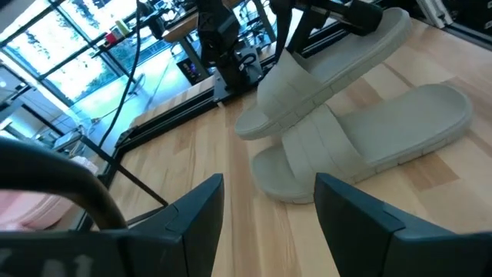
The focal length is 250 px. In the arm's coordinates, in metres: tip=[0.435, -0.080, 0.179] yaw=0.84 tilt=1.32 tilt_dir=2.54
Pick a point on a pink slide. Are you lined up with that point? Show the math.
Pink slide: at (31, 210)
Going straight down, the gripper lands: below the image
Error right in the image ≈ -0.236 m
Error up in the image ≈ 0.067 m
Image right, in the arm's axes = (cos(yaw), sin(yaw)) = (cos(0.84), sin(0.84)) = (0.667, 0.745)
Image up, in the arm's axes = (-sin(yaw), cos(yaw)) = (-0.745, 0.667)
Move = error right × image right + error up × image up = -0.236 × (0.667, 0.745) + 0.067 × (-0.745, 0.667) = (-0.207, -0.131) m
Target = tip + move = (0.435, -0.080) + (-0.207, -0.131) = (0.228, -0.211) m
Distance to move = √((-0.207)² + (-0.131)²) = 0.245 m
Lined up (within 0.02 m)? 0.245 ≥ 0.02, so no
